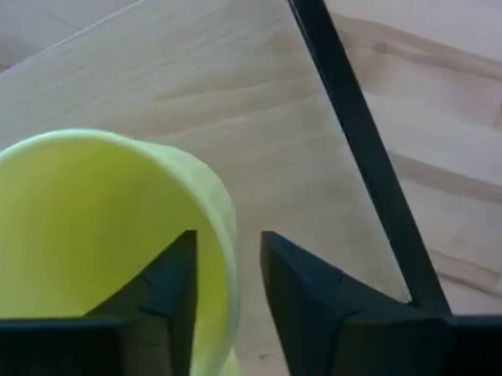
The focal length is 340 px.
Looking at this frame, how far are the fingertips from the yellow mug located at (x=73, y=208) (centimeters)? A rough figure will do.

6

